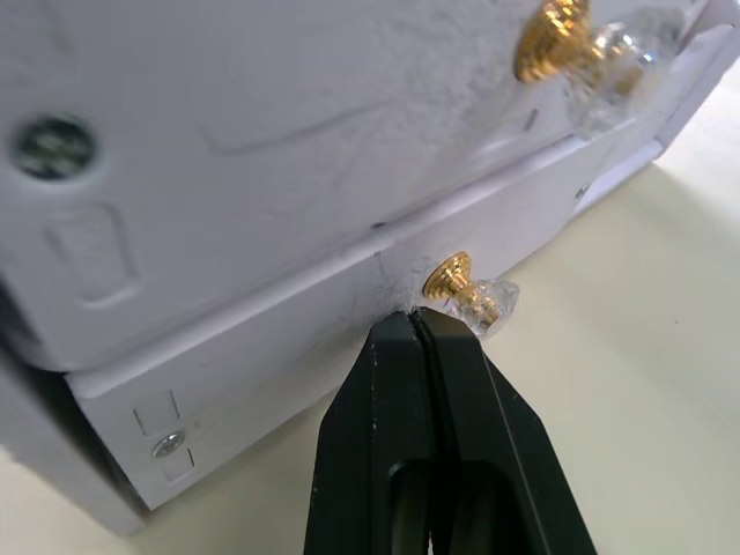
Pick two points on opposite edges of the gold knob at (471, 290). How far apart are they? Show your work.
Real size: about 1.8 cm
Edge pixels: (440, 267), (507, 318)
Size in the image = sqrt((507 - 440)^2 + (318 - 267)^2) = 84 px
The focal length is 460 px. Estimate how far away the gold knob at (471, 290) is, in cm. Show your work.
Distance from the camera = focal length * real size / size in the image = 460 * 1.8 / 84 = 9.9 cm
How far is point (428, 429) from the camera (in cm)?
6.0
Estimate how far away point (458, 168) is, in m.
0.074
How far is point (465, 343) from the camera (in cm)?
7.9
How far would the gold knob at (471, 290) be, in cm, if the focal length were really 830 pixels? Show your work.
Distance from the camera = focal length * real size / size in the image = 830 * 1.8 / 84 = 17.8 cm
